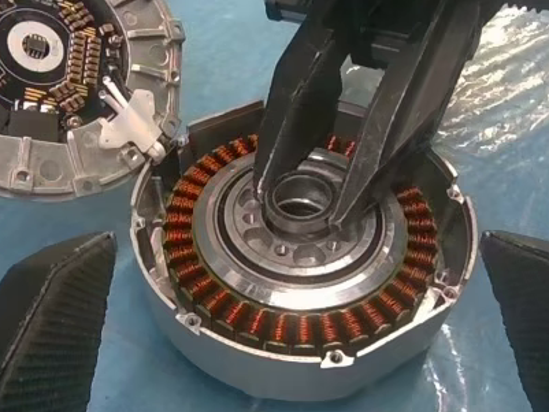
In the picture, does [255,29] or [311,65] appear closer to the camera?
[311,65]

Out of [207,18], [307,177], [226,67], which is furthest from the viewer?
[207,18]

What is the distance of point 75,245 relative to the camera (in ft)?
0.281

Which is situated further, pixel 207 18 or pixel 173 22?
pixel 207 18

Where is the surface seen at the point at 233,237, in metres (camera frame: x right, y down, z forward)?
(-0.011, 0.009, 0.149)

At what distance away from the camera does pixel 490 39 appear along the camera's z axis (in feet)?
0.904

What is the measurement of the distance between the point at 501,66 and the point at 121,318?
8.20 inches

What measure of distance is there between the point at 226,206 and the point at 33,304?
0.089m

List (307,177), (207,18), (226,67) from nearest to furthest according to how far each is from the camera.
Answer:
(307,177), (226,67), (207,18)

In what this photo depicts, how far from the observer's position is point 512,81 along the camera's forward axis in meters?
0.253

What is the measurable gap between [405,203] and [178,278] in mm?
71

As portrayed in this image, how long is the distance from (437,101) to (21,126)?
11.4 cm

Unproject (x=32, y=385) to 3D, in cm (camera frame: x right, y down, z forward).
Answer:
(-3.0, 2.3, 6.6)

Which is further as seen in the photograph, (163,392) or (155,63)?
(155,63)

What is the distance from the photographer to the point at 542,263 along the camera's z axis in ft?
0.281

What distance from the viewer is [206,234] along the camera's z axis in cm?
15.1

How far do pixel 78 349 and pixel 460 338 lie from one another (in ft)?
0.401

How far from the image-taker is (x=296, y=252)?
0.148 metres

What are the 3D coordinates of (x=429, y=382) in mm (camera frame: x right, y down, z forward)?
(44, 51, 157)

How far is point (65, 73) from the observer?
0.156 meters

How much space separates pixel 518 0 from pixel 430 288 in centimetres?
8.4

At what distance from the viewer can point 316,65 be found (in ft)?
0.513

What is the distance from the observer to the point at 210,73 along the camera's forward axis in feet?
0.816
